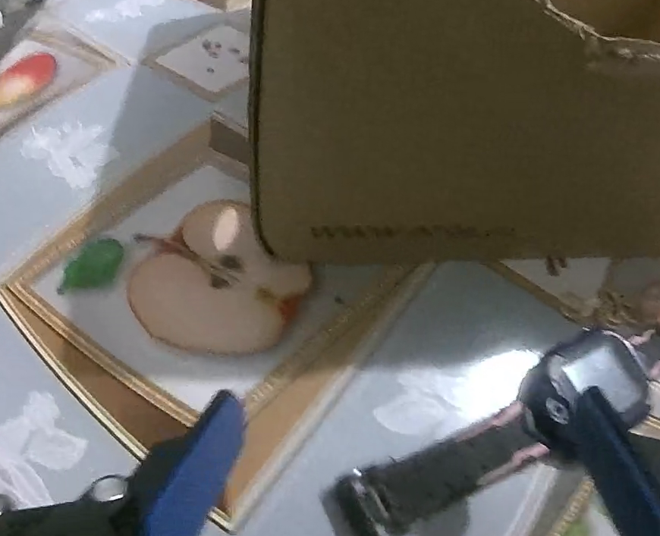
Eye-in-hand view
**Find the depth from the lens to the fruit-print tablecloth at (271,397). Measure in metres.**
Approximately 0.147 metres

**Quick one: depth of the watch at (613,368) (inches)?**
Approximately 5.7 inches

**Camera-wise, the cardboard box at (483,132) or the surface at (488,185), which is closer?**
The cardboard box at (483,132)

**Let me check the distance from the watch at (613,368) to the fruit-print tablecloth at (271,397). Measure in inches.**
Approximately 4.8 inches

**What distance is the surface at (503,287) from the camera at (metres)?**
Approximately 0.177 metres

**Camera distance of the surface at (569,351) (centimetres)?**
Approximately 15.0 centimetres

